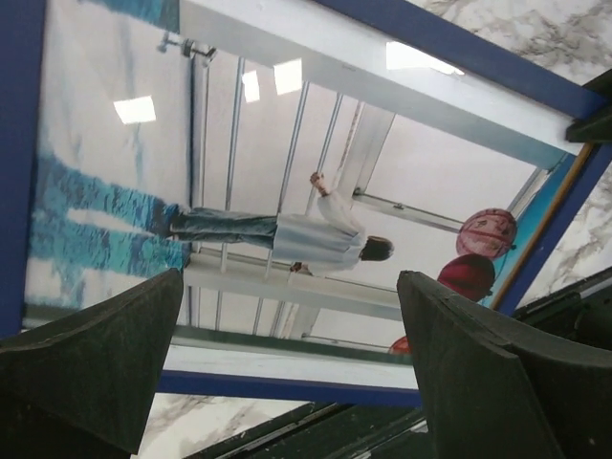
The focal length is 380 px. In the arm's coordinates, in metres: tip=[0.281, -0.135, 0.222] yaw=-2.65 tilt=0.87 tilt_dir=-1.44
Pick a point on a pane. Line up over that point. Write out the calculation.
Pane: at (432, 171)
Going straight down, the gripper lands at: (212, 238)
Error right in the picture: about 0.154 m
Error up in the picture: about 0.056 m
Picture right, in the arm's axes = (cos(yaw), sin(yaw)) = (cos(-2.65), sin(-2.65)) = (-0.882, -0.472)
Picture up, in the arm's axes = (-sin(yaw), cos(yaw)) = (0.472, -0.882)
Move = error right * picture right + error up * picture up = 0.154 * (-0.882, -0.472) + 0.056 * (0.472, -0.882) = (-0.109, -0.122) m
Target = tip + move = (0.281, -0.135) + (-0.109, -0.122) = (0.172, -0.257) m
Distance to move = sqrt((-0.109)^2 + (-0.122)^2) = 0.164 m
Lined up before the move (within 0.02 m)? 0.164 >= 0.02, so no
